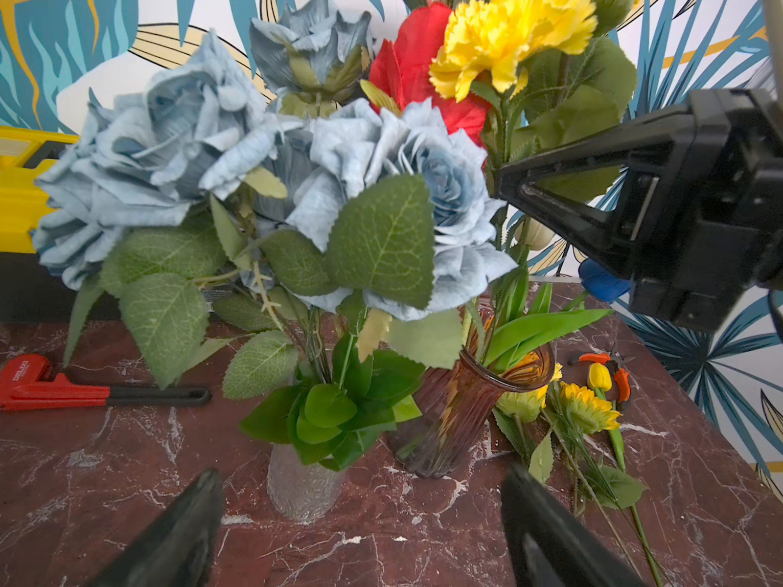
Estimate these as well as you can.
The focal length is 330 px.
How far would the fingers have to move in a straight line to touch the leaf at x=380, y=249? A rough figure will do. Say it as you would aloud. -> six centimetres
